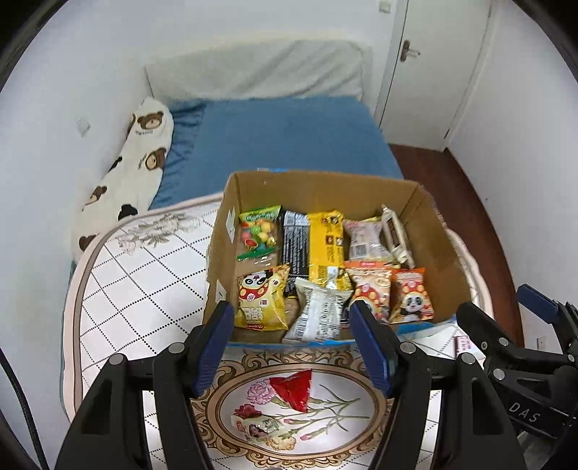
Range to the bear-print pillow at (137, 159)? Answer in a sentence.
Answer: The camera is 0.876 metres from the bear-print pillow at (137, 159).
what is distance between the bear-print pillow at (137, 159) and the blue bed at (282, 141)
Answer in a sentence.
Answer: I'd say 0.751 metres.
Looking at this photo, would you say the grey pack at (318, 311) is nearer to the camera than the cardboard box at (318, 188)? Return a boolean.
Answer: true
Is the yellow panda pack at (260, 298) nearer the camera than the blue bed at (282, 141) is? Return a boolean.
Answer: true
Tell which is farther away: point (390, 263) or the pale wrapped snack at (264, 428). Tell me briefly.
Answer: Point (390, 263), I'd say.
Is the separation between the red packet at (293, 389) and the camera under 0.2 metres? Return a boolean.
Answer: false
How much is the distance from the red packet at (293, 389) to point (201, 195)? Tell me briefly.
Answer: Straight line: 0.818 metres.
